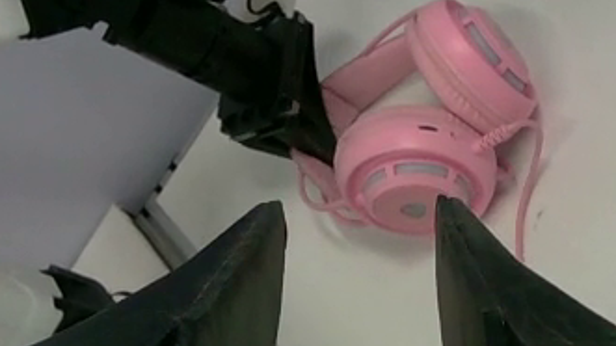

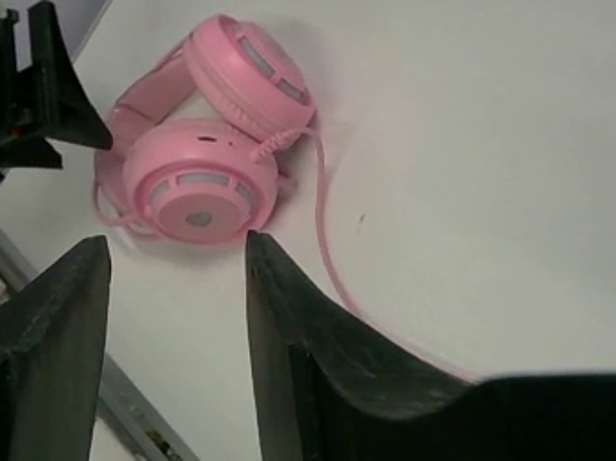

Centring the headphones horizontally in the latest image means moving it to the right.
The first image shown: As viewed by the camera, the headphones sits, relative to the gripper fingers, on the right.
